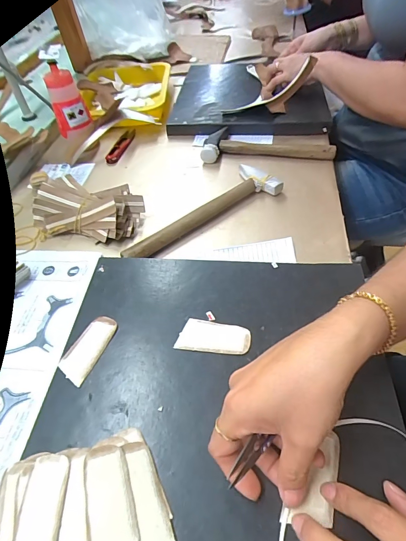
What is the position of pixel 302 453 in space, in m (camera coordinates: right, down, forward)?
(0.063, 0.116, 0.207)

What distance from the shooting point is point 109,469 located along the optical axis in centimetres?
23.9

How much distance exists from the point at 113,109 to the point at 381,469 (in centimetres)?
66.0

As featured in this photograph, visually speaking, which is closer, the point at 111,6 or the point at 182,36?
the point at 111,6

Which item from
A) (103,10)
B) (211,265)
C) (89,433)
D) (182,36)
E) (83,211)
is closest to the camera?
(89,433)

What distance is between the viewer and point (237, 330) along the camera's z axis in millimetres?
322

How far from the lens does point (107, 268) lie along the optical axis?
38.7cm

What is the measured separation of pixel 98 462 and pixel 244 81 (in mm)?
729

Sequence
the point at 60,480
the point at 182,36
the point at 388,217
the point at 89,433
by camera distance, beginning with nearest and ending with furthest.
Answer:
the point at 60,480
the point at 89,433
the point at 388,217
the point at 182,36

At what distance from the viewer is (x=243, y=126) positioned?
59.4cm

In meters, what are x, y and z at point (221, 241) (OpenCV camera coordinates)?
(0.024, -0.038, 0.430)

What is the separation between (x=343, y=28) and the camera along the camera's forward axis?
659 millimetres

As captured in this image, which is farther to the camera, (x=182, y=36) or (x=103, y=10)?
(x=182, y=36)

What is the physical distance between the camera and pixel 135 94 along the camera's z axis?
2.399 ft

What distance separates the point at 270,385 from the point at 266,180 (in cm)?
34.9

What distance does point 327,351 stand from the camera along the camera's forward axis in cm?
20.3

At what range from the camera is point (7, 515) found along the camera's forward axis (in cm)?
23.1

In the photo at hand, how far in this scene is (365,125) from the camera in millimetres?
623

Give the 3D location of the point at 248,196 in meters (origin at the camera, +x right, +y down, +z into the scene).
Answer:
(0.067, -0.110, 0.486)

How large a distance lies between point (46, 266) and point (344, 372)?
37.5cm

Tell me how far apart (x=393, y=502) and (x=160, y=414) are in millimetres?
177

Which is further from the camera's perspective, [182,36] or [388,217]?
[182,36]

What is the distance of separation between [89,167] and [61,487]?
0.484 m
